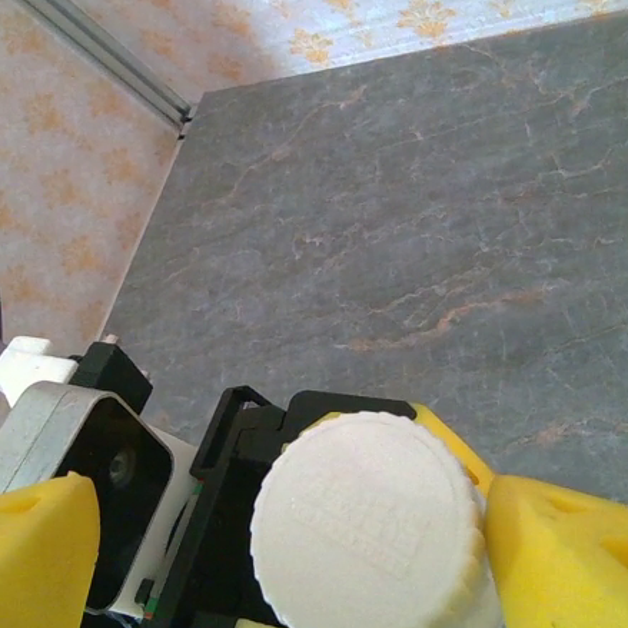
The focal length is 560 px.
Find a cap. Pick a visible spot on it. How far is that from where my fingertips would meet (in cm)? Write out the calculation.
Where the fingertips would meet: pixel (291, 503), depth ≈ 9.3 cm
Cap: pixel (369, 527), depth ≈ 8.9 cm
Forward = object depth - fingertip depth = 8.9 - 9.3 = -0.4 cm
Right of the fingertips ≈ 1.2 cm
Down from the fingertips ≈ 0.2 cm
Distance = sqrt(forward^2 + right^2 + down^2) = sqrt((-0.4)^2 + 1.2^2 + 0.2^2) = 1.3 cm
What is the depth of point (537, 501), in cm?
8.0
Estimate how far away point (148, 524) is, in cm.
14.3
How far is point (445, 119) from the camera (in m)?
0.515
